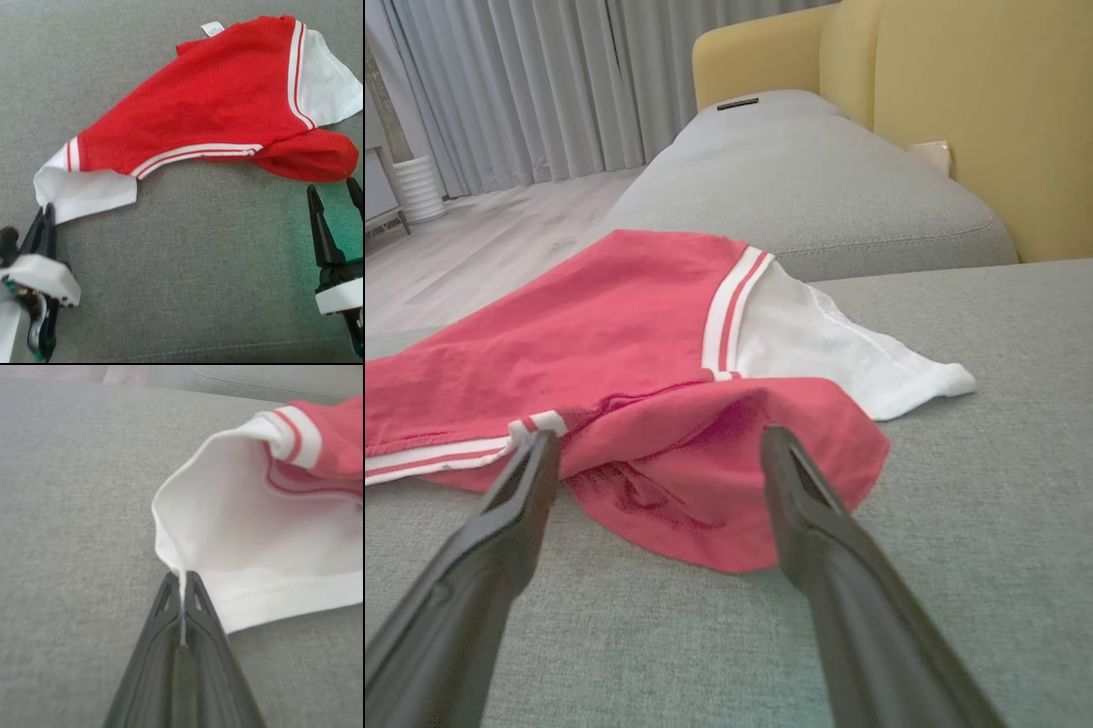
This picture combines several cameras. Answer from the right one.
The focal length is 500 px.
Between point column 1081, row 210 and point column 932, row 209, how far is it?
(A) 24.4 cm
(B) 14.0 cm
(B)
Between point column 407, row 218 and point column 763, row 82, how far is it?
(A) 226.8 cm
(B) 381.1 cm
(A)
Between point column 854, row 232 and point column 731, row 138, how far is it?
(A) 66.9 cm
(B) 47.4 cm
(A)
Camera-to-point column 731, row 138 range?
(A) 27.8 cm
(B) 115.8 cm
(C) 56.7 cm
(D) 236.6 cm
(B)
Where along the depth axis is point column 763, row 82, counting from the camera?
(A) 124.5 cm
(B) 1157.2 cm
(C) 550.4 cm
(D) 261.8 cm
(D)
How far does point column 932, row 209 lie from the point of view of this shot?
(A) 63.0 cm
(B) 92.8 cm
(A)
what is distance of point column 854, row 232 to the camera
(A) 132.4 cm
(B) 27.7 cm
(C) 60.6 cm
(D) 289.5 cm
(C)
